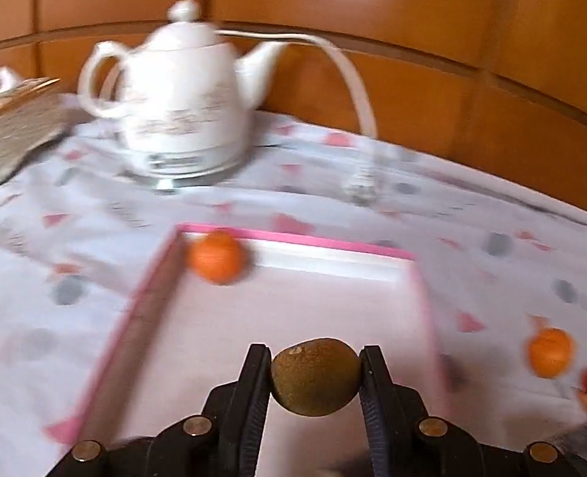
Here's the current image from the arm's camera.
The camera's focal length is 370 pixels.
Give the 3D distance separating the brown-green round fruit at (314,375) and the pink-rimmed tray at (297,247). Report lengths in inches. About 7.3 inches.
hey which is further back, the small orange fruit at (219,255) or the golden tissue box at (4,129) That would be the golden tissue box.
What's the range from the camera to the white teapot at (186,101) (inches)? It's about 13.2 inches away.
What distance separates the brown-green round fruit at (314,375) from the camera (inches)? It's about 4.1 inches away.
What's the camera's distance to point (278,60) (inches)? Its depth is about 18.0 inches.
